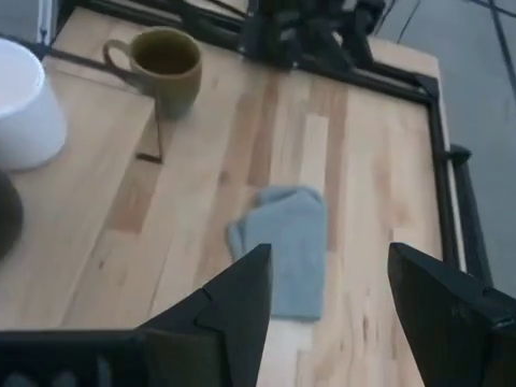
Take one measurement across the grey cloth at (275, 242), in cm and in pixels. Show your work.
Real size ≈ 19.2 cm
Opposite edges: (273, 316), (278, 186)
Size in the image = √((278 - 273)² + (316 - 186)²) = 130 px
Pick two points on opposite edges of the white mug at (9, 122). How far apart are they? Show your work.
Real size ≈ 11.5 cm
Opposite edges: (9, 41), (9, 169)
Size in the image = 169 - 41 = 128 px
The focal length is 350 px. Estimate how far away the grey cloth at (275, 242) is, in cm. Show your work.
Distance from the camera = focal length · real size / size in the image = 350 · 19.2 / 130 = 51.7 cm
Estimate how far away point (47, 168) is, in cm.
34.7
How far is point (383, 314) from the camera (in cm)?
53.3
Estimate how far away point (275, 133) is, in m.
0.63
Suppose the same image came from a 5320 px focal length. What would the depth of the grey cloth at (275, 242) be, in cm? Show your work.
Distance from the camera = focal length · real size / size in the image = 5320 · 19.2 / 130 = 785.7 cm
